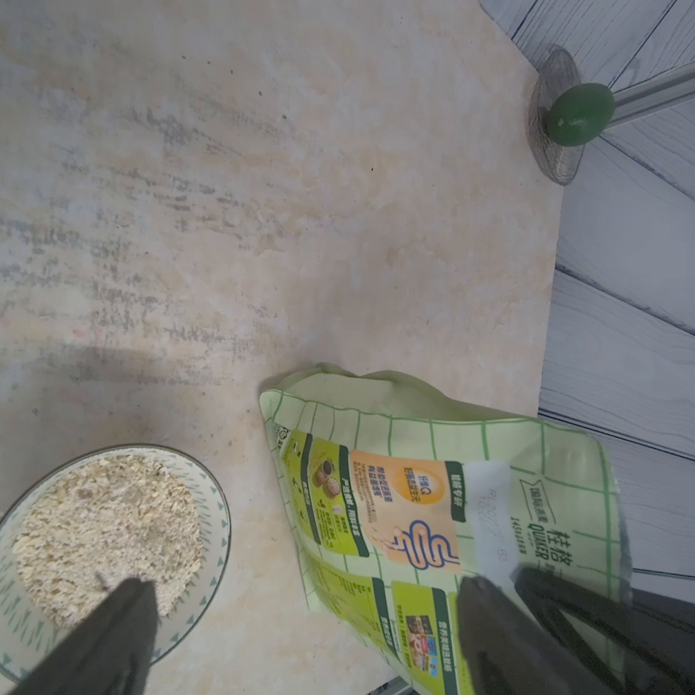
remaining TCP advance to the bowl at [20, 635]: 1.8in
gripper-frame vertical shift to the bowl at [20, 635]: down: 3.8in
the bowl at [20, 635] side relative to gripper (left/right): left
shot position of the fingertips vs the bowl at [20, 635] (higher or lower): higher
